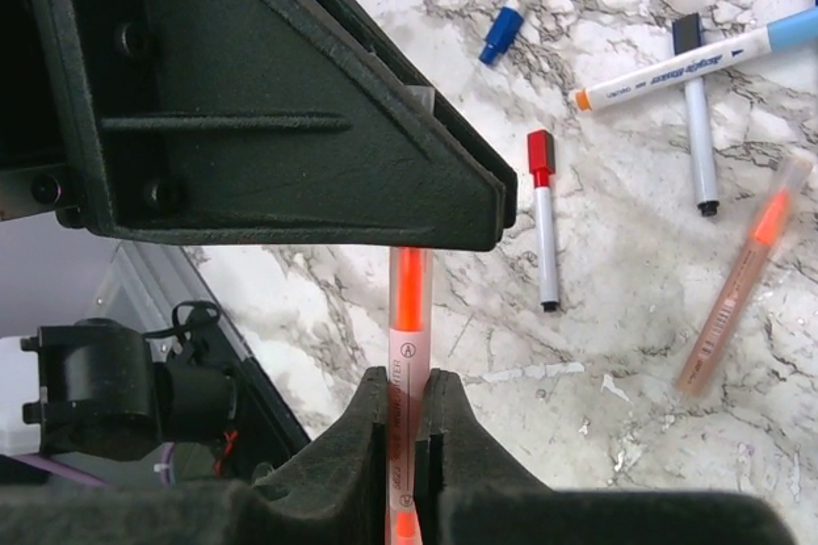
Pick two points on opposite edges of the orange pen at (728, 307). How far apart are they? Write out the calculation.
Physical span ~ 11.5 cm
Opposite edges: (687, 394), (799, 160)
Apparent span = sqrt((799 - 687)**2 + (394 - 160)**2) = 259 px
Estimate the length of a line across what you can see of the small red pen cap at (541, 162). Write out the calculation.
Physical span ~ 3.2 cm
Opposite edges: (541, 130), (541, 185)
Apparent span = 185 - 130 = 55 px
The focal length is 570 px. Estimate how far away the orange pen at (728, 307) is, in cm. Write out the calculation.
Distance from the camera = focal length * physical span / apparent span = 570 * 11.5 / 259 = 25.3 cm
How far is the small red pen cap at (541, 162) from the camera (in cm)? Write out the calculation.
Distance from the camera = focal length * physical span / apparent span = 570 * 3.2 / 55 = 33.2 cm
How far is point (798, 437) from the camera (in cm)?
24.1
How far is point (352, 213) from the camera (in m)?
0.12
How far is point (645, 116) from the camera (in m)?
0.30
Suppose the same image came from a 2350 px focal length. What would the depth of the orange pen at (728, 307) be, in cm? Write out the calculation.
Distance from the camera = focal length * physical span / apparent span = 2350 * 11.5 / 259 = 104.3 cm
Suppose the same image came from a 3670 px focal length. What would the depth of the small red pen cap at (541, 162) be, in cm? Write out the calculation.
Distance from the camera = focal length * physical span / apparent span = 3670 * 3.2 / 55 = 213.5 cm
